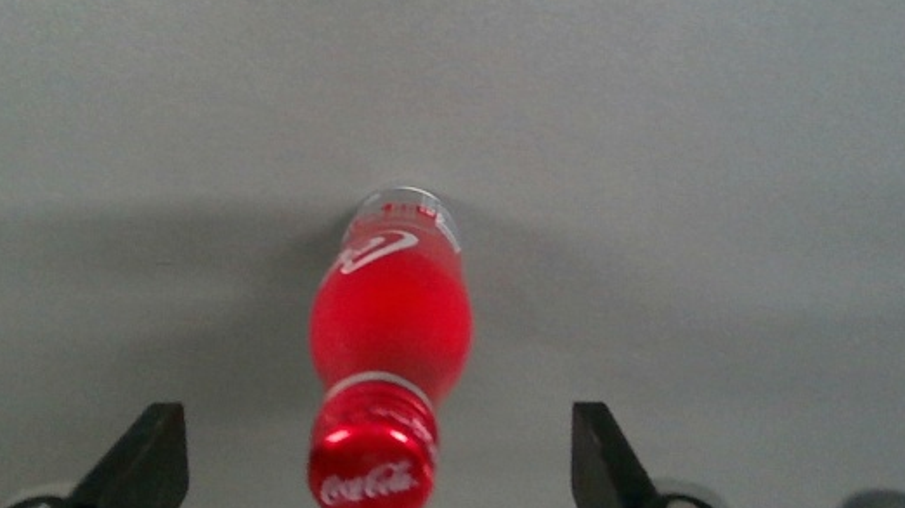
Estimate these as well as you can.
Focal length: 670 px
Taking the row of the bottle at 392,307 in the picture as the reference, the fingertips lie below it.
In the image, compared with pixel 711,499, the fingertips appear higher.
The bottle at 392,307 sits 3.2 cm from the gripper's fingertips.
